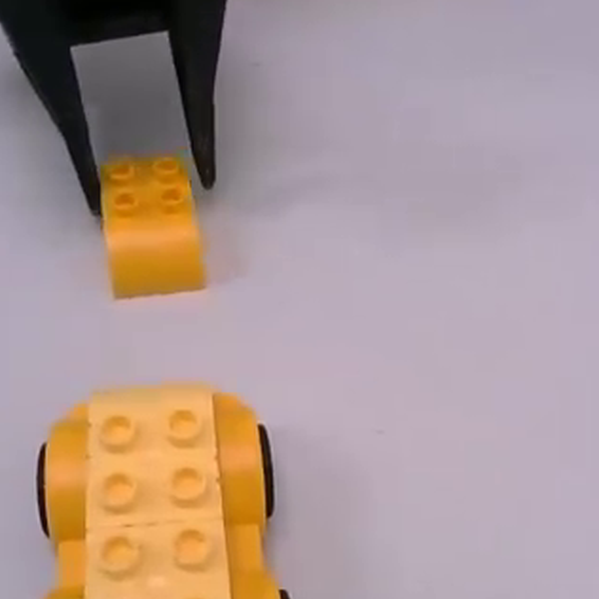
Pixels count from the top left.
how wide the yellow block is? 3.2 cm
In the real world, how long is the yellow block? 5.2 cm
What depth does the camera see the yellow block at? 24.9 cm
